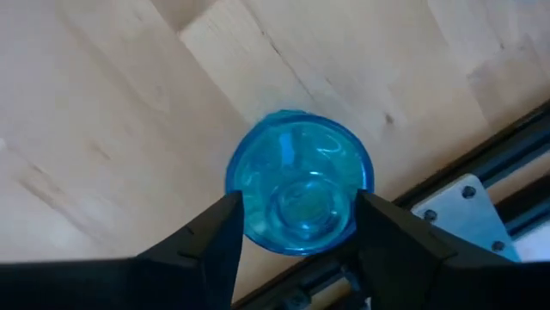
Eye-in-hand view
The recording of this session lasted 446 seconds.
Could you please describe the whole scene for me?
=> A translucent blue cup-like container sits on a light wooden surface, seen from above between two black gripper fingers. Black rails and a silvery plate with bolts are visible towards the lower right.
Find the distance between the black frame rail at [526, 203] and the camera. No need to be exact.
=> 204 mm
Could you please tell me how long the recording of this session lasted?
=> The recording lasted 446 seconds.
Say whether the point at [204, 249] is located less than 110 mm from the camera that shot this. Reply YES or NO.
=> YES
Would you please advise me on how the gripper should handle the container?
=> Grip it gently by its sides and keep it upright, so that it doesn't slip, crack or tip over.
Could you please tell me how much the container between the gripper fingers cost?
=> I can't tell its price from the photo.
